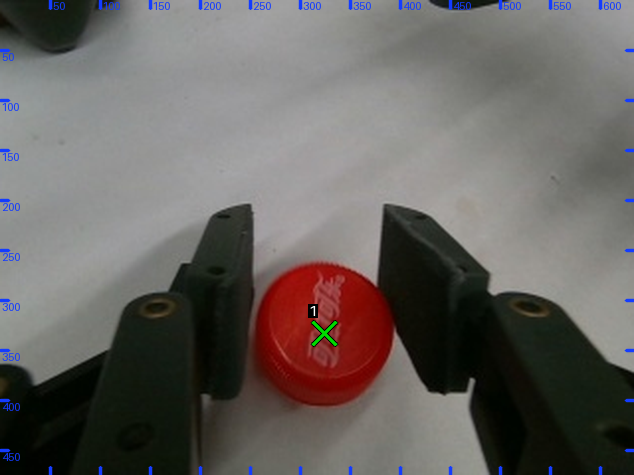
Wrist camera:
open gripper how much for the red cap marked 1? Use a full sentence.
From the image, the width of the red cap marked 1 is estimated at 0.029 m.

